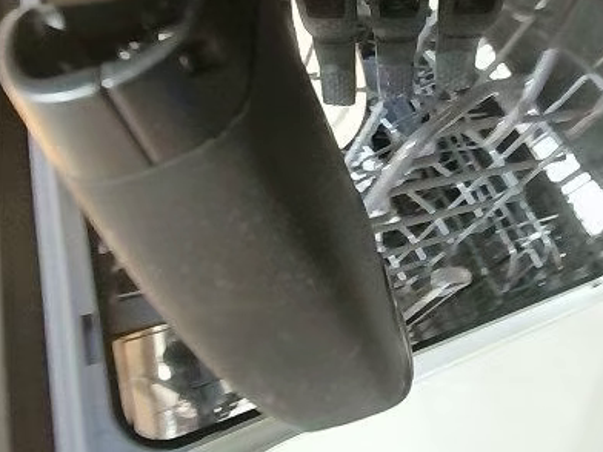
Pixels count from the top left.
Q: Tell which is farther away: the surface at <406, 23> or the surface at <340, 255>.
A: The surface at <406, 23>.
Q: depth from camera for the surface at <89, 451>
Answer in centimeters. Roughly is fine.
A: 29 cm.
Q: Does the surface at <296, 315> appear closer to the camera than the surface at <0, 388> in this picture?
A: Yes.
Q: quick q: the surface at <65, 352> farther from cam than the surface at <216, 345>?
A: Yes.
